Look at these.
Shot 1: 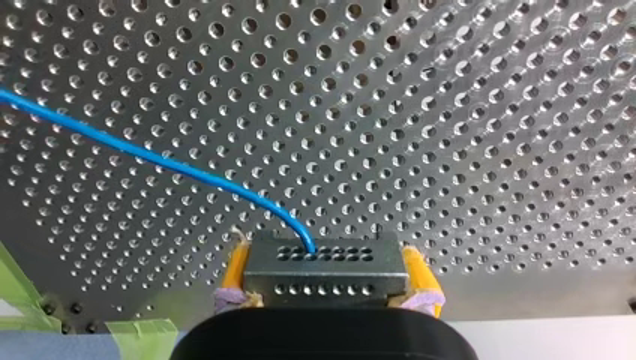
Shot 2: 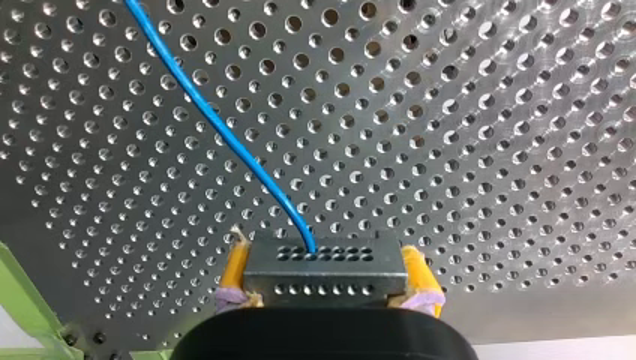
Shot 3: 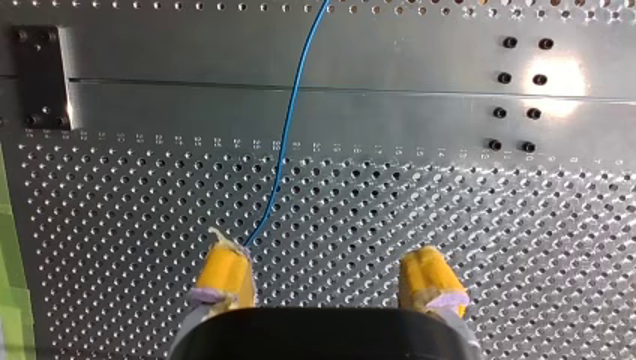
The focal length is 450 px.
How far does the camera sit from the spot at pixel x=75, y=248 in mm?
502
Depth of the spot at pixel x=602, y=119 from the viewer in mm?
405
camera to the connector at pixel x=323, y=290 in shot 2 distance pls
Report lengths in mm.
121
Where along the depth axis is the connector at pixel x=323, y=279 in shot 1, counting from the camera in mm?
116
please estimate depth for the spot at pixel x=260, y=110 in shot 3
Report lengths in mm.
435
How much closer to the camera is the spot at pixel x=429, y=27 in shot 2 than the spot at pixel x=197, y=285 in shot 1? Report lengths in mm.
164
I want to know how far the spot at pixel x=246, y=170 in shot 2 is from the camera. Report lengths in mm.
296
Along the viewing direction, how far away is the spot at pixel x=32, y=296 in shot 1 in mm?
429
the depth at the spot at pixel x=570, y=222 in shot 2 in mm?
302
